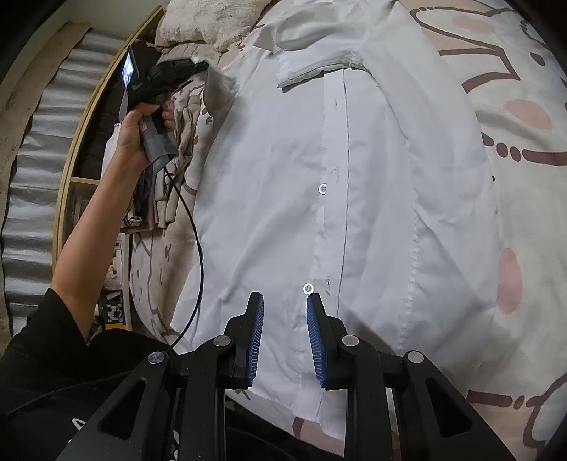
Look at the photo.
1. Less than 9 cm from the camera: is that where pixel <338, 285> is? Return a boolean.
false
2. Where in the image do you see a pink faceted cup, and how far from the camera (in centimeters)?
I can't find the pink faceted cup in this picture.
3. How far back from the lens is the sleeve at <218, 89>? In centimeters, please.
30.7 cm
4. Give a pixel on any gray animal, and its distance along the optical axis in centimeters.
I'd need a view that shows the gray animal, and this one doesn't.
